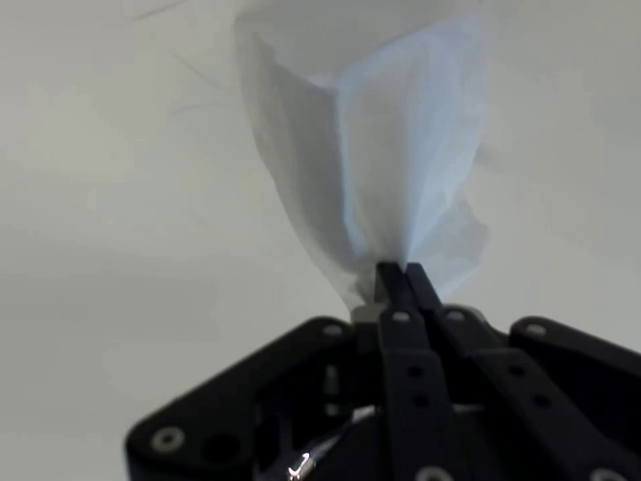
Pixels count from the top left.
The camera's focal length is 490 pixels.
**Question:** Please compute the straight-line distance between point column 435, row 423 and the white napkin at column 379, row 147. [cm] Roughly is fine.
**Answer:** They're about 10cm apart.

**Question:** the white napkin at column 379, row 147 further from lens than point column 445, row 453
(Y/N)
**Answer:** Y

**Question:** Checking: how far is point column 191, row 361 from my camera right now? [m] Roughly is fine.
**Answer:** 0.30m.

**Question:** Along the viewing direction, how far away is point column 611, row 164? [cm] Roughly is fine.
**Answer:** 28cm from the camera.

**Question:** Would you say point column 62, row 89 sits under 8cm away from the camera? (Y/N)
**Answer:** N

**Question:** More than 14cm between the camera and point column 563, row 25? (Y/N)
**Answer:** Y

